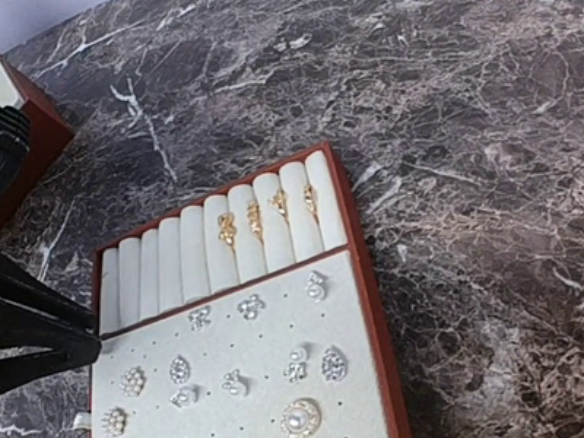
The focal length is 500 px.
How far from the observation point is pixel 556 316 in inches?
7.06

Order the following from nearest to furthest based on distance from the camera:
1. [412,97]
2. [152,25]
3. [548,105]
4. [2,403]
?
[548,105] < [412,97] < [2,403] < [152,25]

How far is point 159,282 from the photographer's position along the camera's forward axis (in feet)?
0.82

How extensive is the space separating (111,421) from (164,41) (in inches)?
12.96

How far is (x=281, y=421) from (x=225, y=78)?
24.7cm

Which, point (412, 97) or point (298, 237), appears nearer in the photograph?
point (298, 237)

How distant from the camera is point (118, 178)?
35.0cm

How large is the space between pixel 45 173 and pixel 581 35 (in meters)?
0.42

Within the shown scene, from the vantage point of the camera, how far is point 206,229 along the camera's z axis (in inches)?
9.97

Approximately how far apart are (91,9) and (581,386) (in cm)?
62.9

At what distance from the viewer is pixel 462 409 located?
0.587 feet

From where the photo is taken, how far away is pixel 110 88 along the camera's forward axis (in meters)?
0.42

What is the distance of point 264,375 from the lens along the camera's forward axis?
7.82 inches

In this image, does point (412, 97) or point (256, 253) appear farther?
point (412, 97)

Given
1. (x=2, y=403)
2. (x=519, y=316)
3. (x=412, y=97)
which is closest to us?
(x=519, y=316)

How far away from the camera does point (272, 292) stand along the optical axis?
0.22 m

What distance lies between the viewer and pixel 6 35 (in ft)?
2.21

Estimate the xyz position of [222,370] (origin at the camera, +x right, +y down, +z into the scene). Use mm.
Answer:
(-30, 65, 209)

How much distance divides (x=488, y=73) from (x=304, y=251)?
140 millimetres

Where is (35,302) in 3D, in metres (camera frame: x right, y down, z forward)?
(-0.120, 0.038, 0.212)

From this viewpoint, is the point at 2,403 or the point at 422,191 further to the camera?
the point at 2,403

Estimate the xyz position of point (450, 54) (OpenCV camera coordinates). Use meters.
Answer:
(0.091, -0.093, 0.266)

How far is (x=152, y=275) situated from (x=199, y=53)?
204mm
